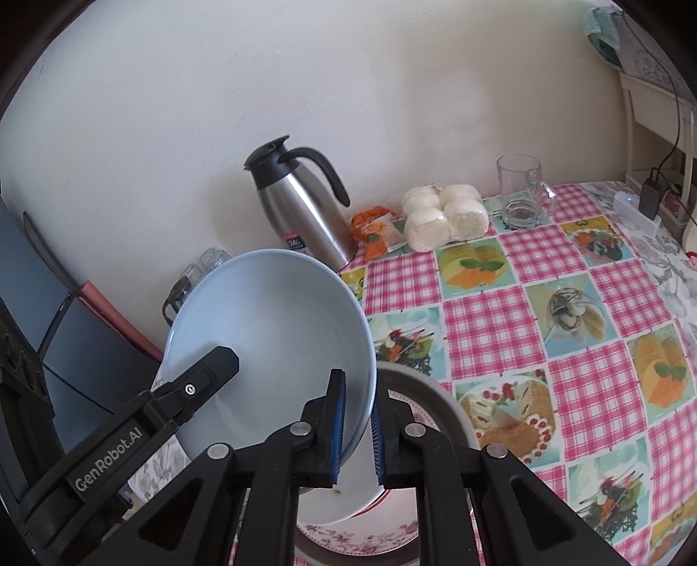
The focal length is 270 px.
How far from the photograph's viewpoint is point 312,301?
0.131m

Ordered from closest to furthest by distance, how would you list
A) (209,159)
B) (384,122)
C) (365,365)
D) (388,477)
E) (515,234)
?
1. (388,477)
2. (365,365)
3. (515,234)
4. (384,122)
5. (209,159)

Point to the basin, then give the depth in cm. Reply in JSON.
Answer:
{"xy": [436, 392], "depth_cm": 23.9}

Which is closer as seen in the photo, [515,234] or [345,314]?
[345,314]

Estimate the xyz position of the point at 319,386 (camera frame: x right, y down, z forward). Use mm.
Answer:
(-17, 41, 131)

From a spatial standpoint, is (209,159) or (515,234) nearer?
(515,234)

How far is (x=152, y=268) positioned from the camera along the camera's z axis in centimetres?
81.6

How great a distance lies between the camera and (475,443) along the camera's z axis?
0.194 meters

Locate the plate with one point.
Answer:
(362, 542)

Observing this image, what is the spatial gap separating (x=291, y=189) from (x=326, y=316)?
358mm

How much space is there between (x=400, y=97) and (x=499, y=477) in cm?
55.6

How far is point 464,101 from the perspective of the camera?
369 millimetres

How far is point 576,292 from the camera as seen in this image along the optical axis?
277 millimetres

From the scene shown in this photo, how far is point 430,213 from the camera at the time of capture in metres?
0.400

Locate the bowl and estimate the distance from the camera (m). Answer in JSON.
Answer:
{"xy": [279, 340], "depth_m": 0.140}

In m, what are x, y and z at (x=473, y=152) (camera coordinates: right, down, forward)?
(0.248, -0.321, 0.447)

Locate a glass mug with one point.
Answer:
[521, 191]

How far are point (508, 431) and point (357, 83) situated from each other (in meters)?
0.592

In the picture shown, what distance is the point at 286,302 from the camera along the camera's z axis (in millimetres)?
137

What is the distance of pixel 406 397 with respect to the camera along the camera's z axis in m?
0.254

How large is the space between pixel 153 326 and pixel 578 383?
1.638 metres
